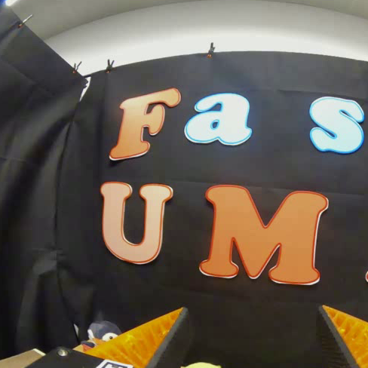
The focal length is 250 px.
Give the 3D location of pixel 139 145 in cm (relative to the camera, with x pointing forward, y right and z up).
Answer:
(98.3, -18.6, 17.5)

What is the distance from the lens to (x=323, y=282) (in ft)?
1.966

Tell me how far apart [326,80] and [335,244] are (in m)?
0.727

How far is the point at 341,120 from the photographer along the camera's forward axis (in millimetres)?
723

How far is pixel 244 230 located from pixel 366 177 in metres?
0.450

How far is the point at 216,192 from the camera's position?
2.609ft

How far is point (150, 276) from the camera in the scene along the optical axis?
0.821 meters

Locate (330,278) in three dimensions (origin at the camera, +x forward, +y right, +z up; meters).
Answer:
(0.594, 0.427, -0.328)

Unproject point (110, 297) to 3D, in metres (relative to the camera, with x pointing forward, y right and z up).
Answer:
(0.891, -0.331, -0.504)

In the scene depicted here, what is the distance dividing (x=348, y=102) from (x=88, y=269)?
1.308 m

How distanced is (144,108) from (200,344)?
1.071 metres

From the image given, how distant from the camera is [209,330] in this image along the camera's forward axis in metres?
0.683

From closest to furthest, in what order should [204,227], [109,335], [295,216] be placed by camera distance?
[109,335], [295,216], [204,227]

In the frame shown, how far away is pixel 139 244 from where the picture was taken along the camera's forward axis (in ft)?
2.828

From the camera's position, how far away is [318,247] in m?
0.635

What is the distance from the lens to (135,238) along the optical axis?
87.6cm

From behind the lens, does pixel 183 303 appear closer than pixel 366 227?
No

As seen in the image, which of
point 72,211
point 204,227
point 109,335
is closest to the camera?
point 109,335

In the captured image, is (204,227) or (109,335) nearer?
(109,335)

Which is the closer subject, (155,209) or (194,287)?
(194,287)

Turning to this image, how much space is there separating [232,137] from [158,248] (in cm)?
50.4

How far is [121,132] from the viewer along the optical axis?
1.044m

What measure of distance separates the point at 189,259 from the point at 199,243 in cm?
6.8
